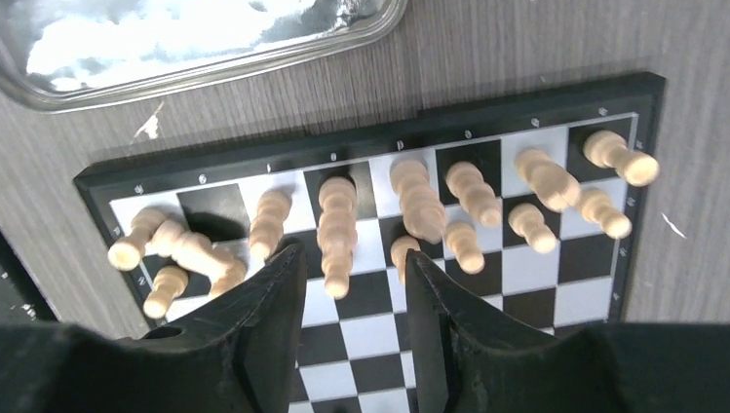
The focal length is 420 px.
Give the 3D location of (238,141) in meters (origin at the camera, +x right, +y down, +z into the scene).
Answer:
(-0.063, -0.032, 0.209)

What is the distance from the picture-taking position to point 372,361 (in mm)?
260

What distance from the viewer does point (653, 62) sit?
202 millimetres

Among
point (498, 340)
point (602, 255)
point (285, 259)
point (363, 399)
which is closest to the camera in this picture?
point (498, 340)

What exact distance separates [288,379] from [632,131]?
19.0cm

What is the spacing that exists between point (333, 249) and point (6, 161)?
17.7 centimetres

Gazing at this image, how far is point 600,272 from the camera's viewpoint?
23.8 cm

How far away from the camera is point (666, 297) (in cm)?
27.1

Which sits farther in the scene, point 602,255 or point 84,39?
point 602,255

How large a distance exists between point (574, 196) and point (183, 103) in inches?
7.06

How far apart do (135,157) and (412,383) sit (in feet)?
0.690

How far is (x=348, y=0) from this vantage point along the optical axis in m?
0.181

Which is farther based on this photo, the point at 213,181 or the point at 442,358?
the point at 213,181

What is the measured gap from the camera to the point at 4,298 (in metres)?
0.244

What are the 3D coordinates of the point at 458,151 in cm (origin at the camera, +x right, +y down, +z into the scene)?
(4.4, -2.6, 20.0)

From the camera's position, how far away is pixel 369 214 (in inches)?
8.37

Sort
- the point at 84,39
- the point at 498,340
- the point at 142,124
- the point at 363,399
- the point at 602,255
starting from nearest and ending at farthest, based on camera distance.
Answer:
the point at 498,340, the point at 84,39, the point at 142,124, the point at 602,255, the point at 363,399

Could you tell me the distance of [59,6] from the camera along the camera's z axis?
176 millimetres

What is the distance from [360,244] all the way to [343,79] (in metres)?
0.083

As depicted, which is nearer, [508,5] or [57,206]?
[508,5]

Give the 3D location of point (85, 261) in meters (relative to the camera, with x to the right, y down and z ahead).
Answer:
(-0.159, 0.031, 0.236)

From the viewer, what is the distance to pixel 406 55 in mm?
195

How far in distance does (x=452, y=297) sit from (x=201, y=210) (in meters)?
0.150
